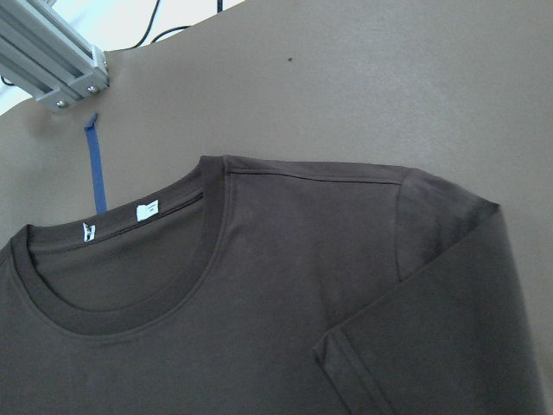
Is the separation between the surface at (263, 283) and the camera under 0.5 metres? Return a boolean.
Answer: True
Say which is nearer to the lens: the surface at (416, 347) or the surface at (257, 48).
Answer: The surface at (416, 347).
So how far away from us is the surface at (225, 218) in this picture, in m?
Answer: About 0.297 metres.
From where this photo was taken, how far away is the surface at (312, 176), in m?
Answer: About 0.289 metres.
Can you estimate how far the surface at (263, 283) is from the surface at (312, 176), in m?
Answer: About 0.083 metres.
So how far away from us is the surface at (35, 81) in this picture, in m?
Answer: About 0.337 metres.
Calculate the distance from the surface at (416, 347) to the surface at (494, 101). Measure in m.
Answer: About 0.171 metres.
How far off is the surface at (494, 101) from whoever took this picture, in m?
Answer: About 0.270 metres.
